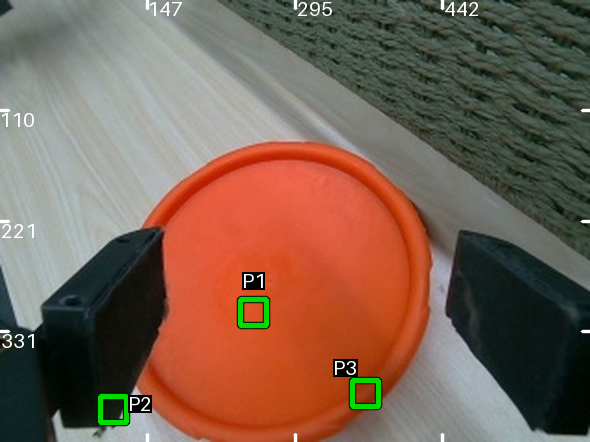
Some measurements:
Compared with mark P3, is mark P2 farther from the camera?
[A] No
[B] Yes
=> [A]
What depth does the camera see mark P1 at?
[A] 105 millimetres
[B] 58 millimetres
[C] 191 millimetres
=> [C]
